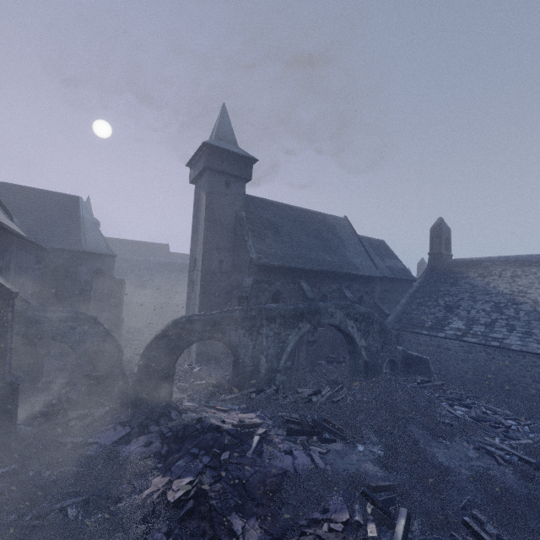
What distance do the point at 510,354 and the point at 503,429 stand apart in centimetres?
639

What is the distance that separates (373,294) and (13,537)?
23954mm

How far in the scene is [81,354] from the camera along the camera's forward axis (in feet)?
36.8

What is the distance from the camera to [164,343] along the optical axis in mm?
11617

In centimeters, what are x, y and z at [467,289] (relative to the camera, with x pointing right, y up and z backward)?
(1530, -153, -2088)

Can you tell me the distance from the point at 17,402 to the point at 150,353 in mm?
4158

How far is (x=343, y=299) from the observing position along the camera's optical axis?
21.7 meters

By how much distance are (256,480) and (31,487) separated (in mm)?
5457

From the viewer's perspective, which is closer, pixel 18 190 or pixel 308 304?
pixel 308 304

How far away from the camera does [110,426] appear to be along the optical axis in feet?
31.4

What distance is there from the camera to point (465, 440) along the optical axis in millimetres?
10102

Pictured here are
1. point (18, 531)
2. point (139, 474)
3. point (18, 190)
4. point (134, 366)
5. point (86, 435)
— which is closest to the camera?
point (18, 531)

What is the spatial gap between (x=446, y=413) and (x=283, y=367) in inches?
317

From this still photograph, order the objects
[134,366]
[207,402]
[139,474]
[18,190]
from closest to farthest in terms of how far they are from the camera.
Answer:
[139,474] → [207,402] → [134,366] → [18,190]

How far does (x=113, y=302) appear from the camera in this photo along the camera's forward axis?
72.7ft

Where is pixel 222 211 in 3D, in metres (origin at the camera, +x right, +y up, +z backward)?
(-3.48, 4.28, -19.70)

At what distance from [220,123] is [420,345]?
903 inches

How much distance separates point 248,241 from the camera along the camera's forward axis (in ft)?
61.1

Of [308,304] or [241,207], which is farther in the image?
[241,207]

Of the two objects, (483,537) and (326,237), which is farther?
(326,237)

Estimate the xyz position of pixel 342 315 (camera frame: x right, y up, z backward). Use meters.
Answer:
(4.35, -2.69, -16.11)

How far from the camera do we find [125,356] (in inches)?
763

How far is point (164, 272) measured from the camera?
40.4 m
